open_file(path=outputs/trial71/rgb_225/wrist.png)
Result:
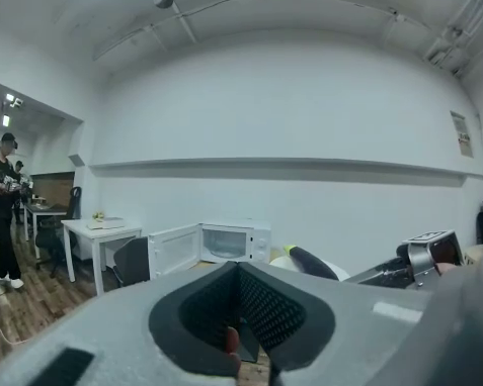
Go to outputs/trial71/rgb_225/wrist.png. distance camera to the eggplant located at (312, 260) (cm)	24
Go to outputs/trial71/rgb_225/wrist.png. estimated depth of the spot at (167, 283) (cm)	7
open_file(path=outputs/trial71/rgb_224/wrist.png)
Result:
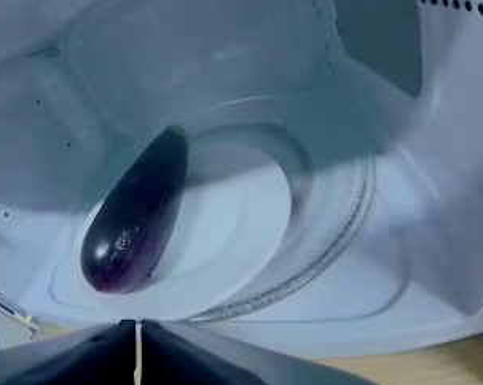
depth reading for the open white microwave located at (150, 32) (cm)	22
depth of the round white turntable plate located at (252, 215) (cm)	16
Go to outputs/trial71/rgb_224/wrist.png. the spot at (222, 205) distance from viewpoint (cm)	17
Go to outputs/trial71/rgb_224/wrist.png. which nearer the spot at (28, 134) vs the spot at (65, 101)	spot at (28, 134)
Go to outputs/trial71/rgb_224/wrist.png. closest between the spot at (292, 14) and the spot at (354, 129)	spot at (354, 129)
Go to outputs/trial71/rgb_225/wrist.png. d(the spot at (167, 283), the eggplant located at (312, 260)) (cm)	24
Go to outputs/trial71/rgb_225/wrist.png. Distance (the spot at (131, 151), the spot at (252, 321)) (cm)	188
